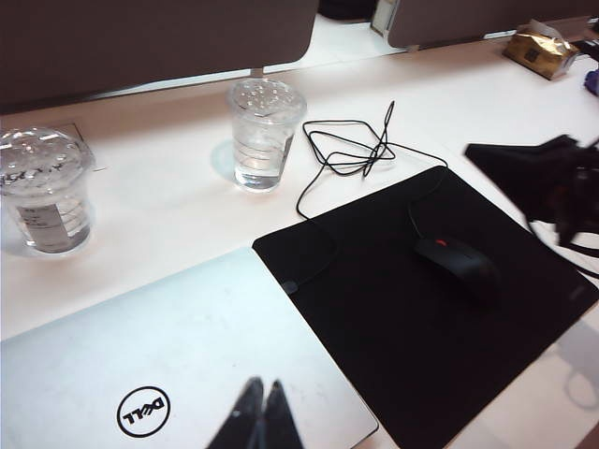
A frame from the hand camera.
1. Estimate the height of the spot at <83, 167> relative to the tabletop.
around 104 millimetres
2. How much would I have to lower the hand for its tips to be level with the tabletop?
around 295 millimetres
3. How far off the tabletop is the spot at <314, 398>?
around 18 millimetres
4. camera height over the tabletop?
around 390 millimetres
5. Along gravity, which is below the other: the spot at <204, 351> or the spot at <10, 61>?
the spot at <204, 351>
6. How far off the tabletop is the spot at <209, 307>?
around 19 millimetres
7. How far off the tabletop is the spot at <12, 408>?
around 20 millimetres
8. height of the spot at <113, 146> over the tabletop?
around 0 millimetres
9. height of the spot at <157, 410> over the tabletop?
around 20 millimetres
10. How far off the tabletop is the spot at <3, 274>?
around 0 millimetres
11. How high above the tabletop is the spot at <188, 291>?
around 19 millimetres
